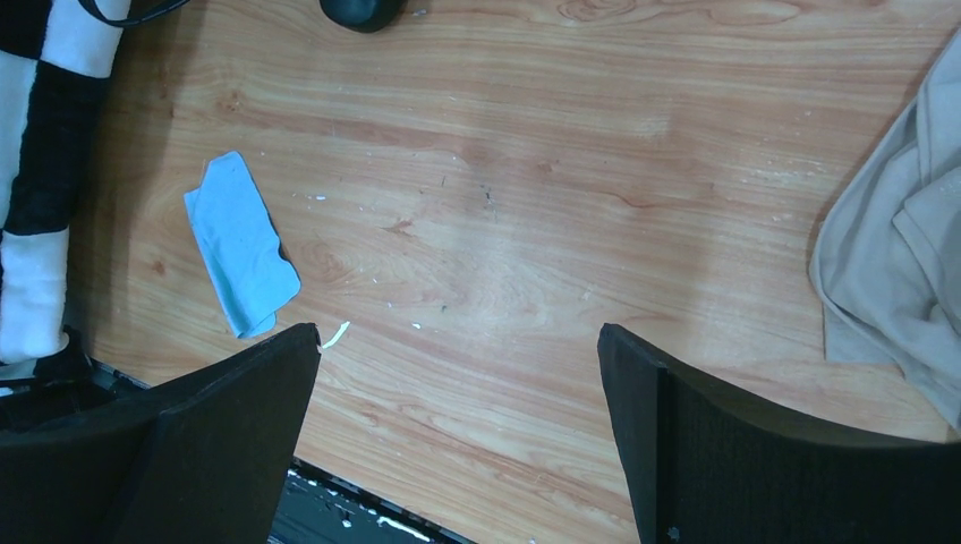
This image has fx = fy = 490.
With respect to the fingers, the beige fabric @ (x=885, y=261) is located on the right.
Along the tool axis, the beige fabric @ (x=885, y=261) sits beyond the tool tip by 7.1 cm.
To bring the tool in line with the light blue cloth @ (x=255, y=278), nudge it left.
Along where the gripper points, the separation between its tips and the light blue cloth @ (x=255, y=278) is 17.3 cm.
